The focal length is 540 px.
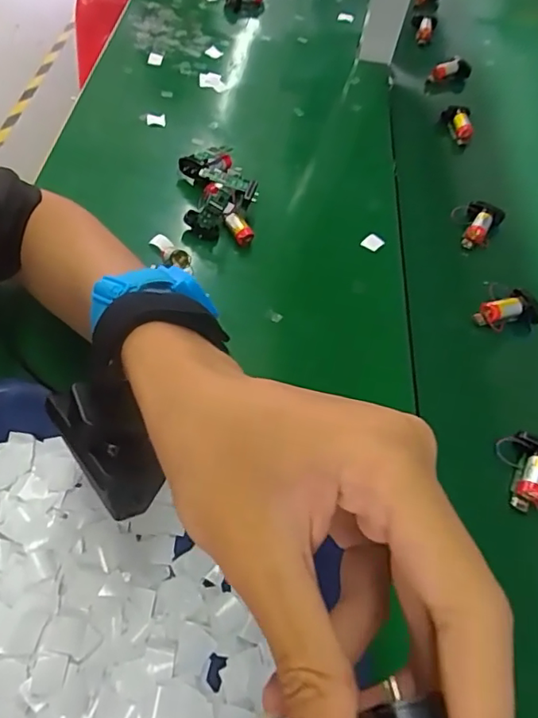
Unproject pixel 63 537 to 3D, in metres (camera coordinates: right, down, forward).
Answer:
(-0.119, 0.101, 0.313)

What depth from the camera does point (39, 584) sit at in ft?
0.96

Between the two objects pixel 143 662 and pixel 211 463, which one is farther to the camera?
pixel 143 662

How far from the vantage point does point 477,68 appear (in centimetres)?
73.6

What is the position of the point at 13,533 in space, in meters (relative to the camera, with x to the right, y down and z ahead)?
(-0.147, 0.099, 0.307)

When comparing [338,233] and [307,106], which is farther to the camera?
[307,106]

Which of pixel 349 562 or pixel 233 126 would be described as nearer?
pixel 349 562

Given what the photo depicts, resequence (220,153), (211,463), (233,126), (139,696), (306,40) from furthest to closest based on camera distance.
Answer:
(306,40), (233,126), (220,153), (139,696), (211,463)

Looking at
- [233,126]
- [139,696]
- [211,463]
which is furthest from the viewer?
[233,126]

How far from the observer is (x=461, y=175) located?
90.3 centimetres

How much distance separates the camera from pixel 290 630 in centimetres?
14.7

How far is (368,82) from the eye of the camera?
63.2 centimetres

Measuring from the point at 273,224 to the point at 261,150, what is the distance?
9.9cm

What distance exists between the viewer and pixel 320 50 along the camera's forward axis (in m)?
0.66

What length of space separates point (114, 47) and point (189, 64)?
0.09 m

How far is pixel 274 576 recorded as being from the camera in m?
0.15

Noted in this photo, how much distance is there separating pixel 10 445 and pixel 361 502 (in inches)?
10.39

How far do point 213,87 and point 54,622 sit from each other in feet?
1.77

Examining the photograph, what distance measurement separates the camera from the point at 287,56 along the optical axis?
637mm

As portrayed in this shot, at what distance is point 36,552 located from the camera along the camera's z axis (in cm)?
30.1

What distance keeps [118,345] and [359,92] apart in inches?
20.86

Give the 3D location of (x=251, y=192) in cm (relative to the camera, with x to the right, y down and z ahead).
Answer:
(-1.6, -14.7, 46.0)

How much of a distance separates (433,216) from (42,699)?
876 mm
